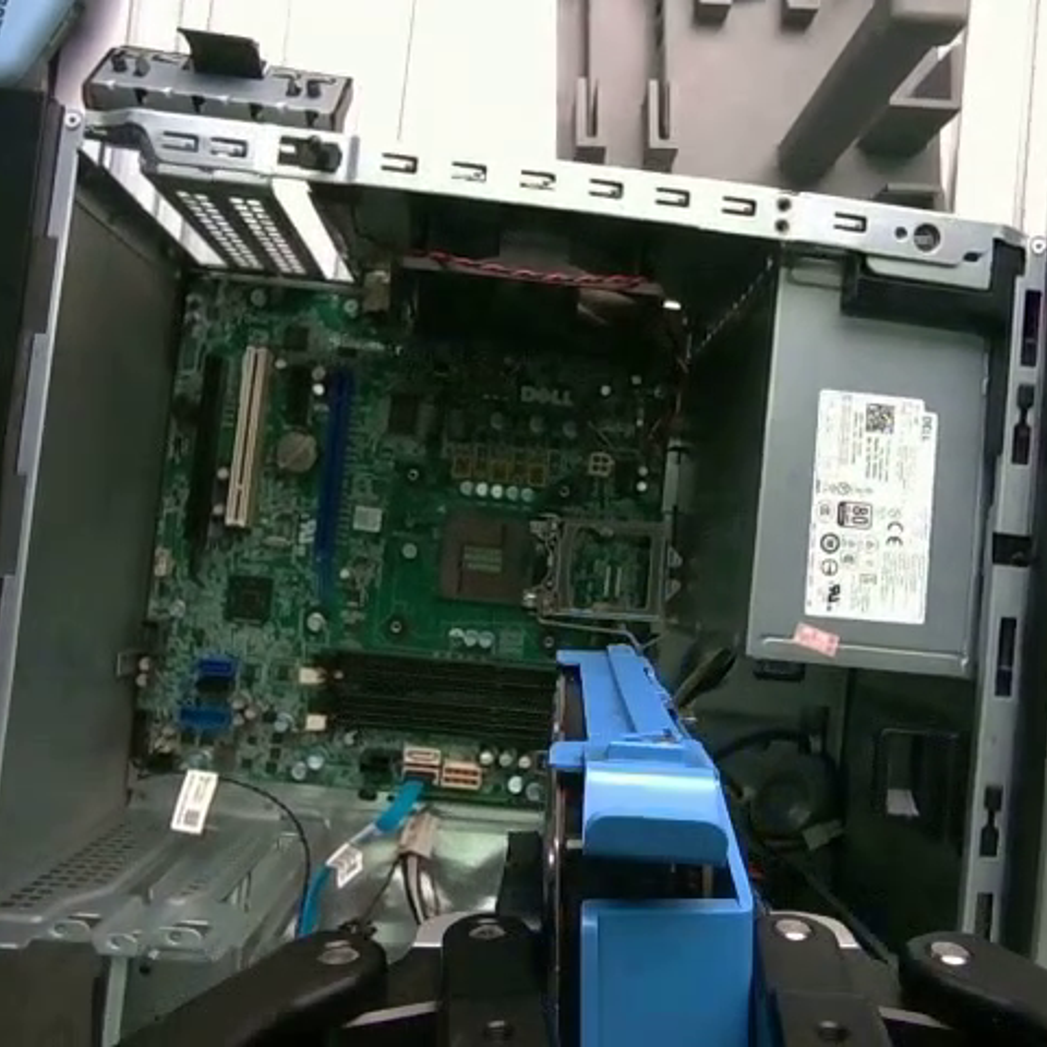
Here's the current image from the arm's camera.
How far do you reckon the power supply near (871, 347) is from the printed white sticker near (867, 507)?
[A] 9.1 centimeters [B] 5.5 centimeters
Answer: [B]
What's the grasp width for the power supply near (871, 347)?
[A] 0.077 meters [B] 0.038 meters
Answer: [A]
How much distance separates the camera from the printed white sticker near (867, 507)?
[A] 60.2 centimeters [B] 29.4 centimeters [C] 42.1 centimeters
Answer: [B]
